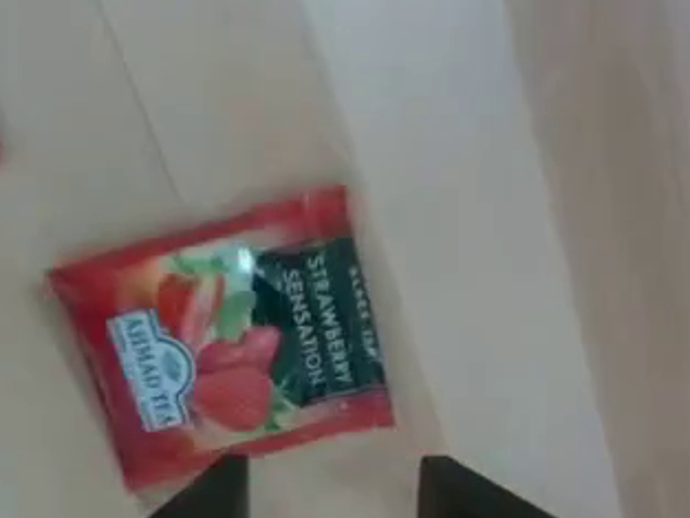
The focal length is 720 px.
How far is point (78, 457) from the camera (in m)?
0.194
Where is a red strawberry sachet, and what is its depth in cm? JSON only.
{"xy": [223, 309], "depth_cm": 18.0}
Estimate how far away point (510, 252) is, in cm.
18.3
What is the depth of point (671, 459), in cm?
20.5
